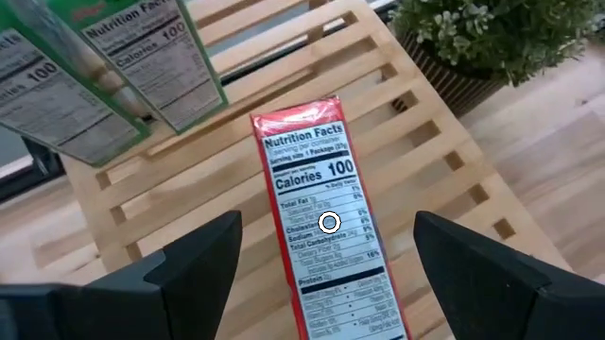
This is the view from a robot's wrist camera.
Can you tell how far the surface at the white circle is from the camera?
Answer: Around 5.0 in.
